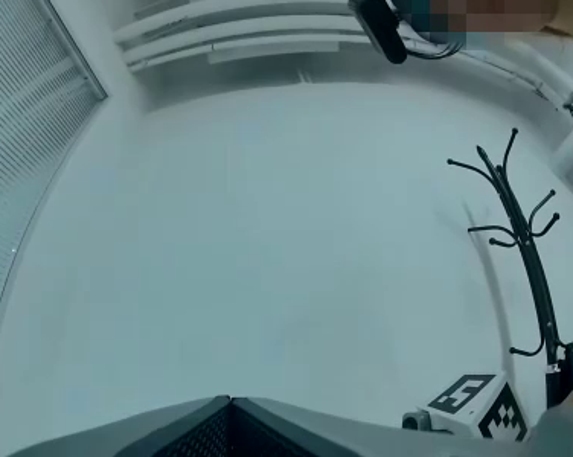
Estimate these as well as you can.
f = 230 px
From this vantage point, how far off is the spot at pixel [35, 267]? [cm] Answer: Roughly 54 centimetres.
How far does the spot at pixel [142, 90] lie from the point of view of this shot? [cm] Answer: The depth is 142 centimetres.
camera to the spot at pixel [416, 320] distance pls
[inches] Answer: Looks like 26 inches.
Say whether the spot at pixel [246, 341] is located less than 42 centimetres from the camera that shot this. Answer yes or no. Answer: No
